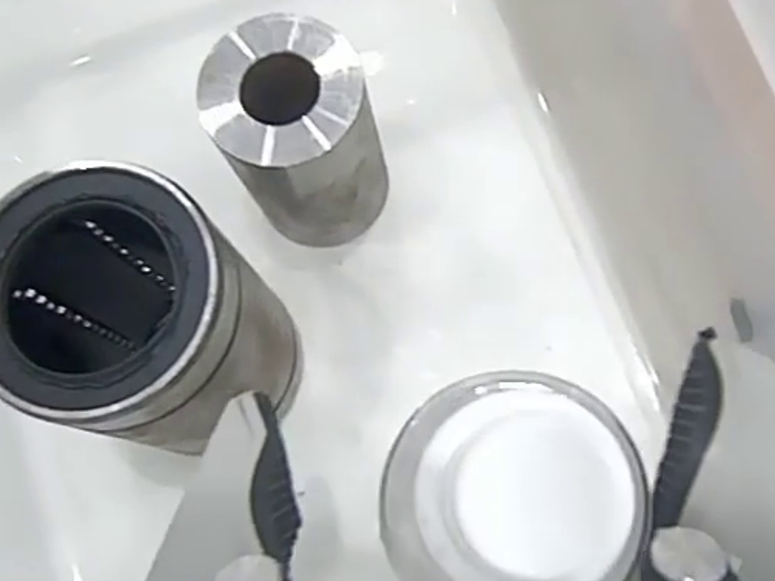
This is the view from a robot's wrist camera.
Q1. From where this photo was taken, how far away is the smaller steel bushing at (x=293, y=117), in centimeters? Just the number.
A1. 16.8

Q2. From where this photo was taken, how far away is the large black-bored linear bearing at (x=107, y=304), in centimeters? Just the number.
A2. 17.2

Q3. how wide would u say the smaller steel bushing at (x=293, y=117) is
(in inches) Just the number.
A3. 1.4

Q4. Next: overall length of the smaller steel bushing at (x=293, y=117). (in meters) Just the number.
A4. 0.057

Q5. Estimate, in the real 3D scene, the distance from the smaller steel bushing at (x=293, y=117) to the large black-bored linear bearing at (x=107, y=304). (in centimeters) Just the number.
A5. 6.2

